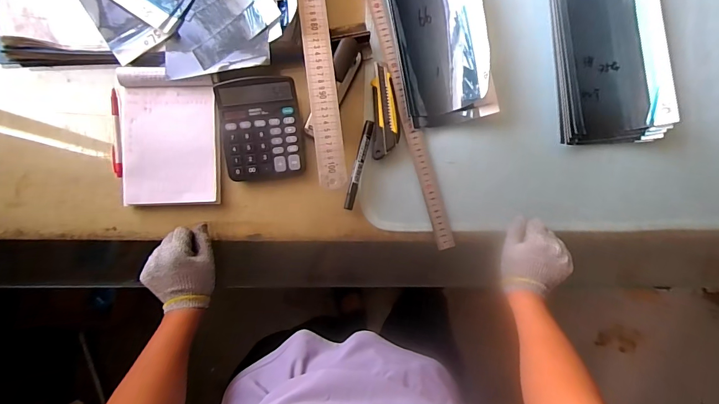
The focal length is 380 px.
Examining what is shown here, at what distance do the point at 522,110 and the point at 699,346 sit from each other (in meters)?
1.398

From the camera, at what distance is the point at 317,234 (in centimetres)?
58.7

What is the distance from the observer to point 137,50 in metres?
0.559

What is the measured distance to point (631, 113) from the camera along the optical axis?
0.583 m

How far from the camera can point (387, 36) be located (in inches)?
23.43

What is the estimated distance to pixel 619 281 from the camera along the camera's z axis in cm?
133.8

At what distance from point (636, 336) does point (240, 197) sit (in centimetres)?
147.6

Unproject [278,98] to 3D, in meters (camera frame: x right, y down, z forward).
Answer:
(-0.118, -0.152, 0.551)

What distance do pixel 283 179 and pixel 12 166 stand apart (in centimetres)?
37.2

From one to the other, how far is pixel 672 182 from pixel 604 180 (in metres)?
0.113

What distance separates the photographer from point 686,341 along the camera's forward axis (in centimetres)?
135.8

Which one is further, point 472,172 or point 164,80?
point 472,172

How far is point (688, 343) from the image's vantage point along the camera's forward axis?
4.451ft

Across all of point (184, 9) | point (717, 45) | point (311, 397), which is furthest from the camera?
point (717, 45)

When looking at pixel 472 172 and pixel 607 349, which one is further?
pixel 607 349

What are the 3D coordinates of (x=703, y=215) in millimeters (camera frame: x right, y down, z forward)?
(549, 21, 602)

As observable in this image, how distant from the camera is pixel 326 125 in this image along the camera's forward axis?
1.720ft

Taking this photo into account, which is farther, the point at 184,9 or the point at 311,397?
the point at 184,9

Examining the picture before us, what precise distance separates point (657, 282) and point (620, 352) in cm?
28.2

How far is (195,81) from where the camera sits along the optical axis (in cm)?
56.2

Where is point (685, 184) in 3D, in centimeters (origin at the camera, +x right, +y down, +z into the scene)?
(52.5, -2.9, 60.8)

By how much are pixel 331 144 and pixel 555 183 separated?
1.215 ft

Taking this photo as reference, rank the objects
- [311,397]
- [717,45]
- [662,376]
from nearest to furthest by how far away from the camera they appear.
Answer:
1. [311,397]
2. [717,45]
3. [662,376]
